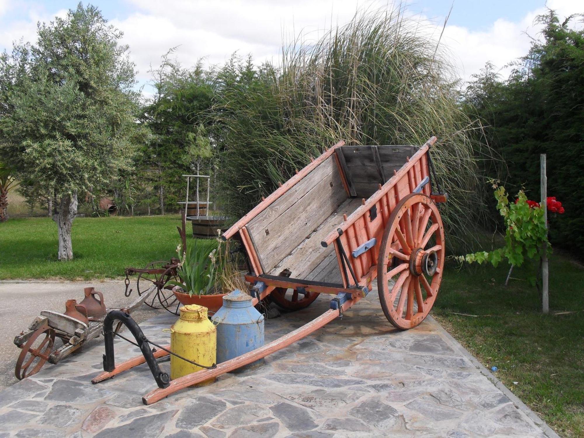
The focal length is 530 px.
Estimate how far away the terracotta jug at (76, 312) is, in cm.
399.4
